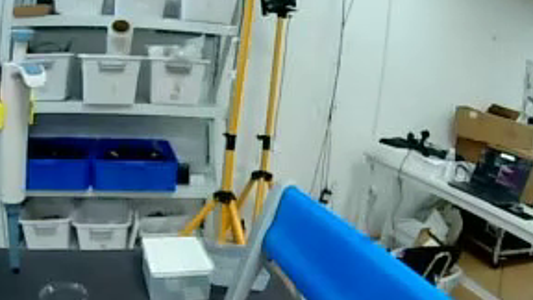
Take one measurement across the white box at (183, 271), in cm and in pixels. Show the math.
Physical size ~ 11.0 cm
Endpoints: (143, 271), (211, 271)
Size in the image = 211 - 143 = 68 px
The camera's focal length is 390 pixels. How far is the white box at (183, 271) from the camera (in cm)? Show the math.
Distance = focal length * physical size / size in the image = 390 * 11.0 / 68 = 63.1 cm
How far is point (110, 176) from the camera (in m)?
1.79
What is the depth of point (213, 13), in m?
1.73
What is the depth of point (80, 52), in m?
2.00
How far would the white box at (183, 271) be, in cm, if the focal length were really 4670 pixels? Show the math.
Distance = focal length * physical size / size in the image = 4670 * 11.0 / 68 = 755.4 cm
